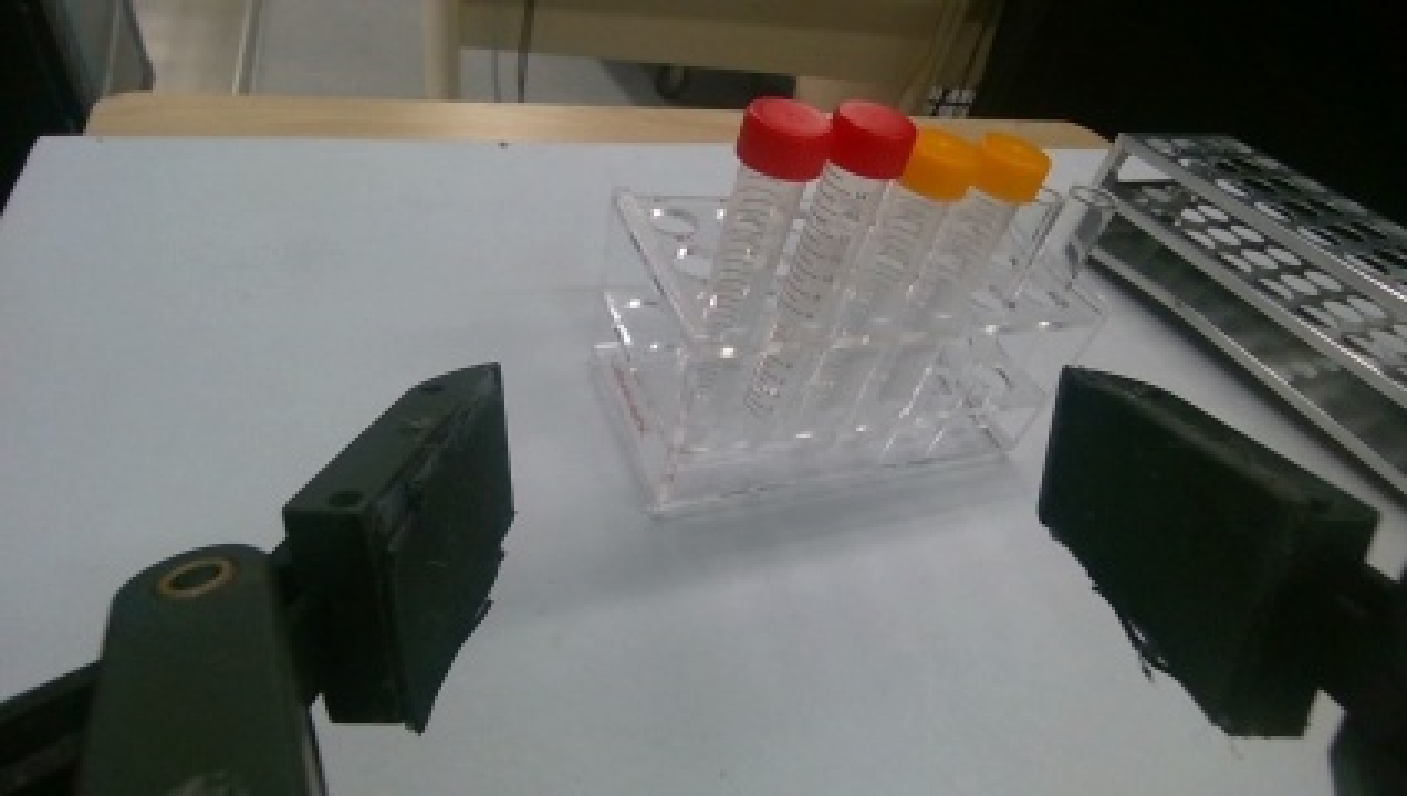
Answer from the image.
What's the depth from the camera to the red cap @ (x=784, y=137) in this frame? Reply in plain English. Its depth is about 15.7 cm.
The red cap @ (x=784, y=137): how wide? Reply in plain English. Probably around 2.0 cm.
